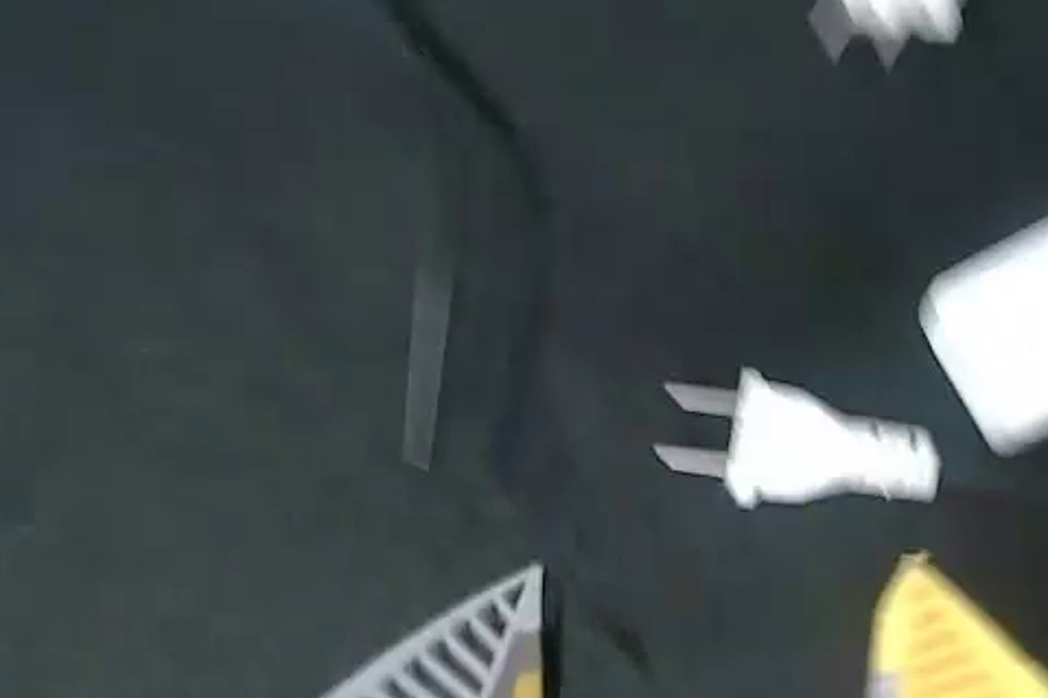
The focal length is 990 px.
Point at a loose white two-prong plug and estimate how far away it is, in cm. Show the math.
Position in the image: (819, 447)
Opposite edges: (778, 502), (814, 397)
Size in the image = √((814 - 778)² + (502 - 397)²) = 111 px
Real size ≈ 2.3 cm
Distance from the camera = focal length × real size / size in the image = 990 × 2.3 / 111 = 20.5 cm
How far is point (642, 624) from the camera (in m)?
0.206
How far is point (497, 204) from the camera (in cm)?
22.2
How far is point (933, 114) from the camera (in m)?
0.203
